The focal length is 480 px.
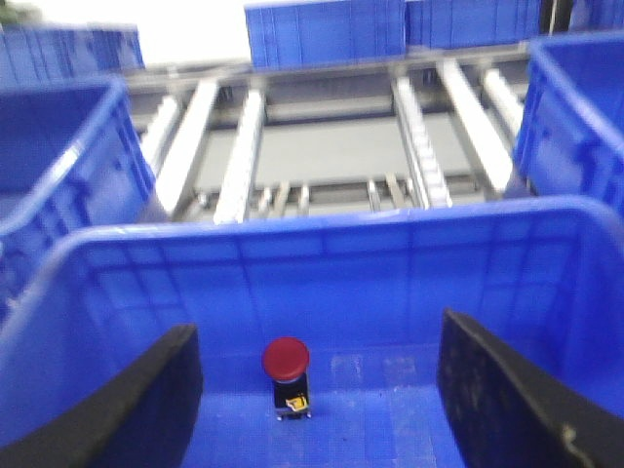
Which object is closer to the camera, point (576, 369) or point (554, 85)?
point (576, 369)

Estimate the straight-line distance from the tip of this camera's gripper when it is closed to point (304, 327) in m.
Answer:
0.34

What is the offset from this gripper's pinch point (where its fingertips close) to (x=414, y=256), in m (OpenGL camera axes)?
(0.084, 0.004, -0.278)

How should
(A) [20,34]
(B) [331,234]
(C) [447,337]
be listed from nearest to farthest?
(C) [447,337]
(B) [331,234]
(A) [20,34]

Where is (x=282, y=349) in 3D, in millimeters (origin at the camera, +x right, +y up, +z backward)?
(-22, -103, -392)

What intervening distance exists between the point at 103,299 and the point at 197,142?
0.45 meters

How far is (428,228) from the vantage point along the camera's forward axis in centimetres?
37.6

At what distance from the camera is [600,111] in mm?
665

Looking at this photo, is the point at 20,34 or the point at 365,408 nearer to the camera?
the point at 365,408

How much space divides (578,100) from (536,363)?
265 mm

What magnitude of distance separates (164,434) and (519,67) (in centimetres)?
104.5

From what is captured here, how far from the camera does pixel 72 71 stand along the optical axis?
136.2 cm

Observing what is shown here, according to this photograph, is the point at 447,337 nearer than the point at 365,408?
Yes

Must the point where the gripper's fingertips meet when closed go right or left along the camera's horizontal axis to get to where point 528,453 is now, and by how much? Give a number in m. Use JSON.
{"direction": "right", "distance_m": 0.030}

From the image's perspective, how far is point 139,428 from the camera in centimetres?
8.1

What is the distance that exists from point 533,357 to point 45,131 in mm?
694

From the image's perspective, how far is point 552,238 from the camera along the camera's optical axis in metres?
0.38

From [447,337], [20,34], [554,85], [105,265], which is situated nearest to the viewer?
[447,337]

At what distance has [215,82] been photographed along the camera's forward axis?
1015 mm

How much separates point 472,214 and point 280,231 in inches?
5.86

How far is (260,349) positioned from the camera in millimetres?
472

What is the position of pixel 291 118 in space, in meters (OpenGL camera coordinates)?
(-0.038, 0.223, -1.024)

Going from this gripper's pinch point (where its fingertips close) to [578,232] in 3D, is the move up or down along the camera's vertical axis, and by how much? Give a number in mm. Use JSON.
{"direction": "up", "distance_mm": 25}

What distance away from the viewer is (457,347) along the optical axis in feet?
0.34

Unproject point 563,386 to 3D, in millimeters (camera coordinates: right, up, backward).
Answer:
(43, -28, -82)

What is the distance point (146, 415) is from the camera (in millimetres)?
84
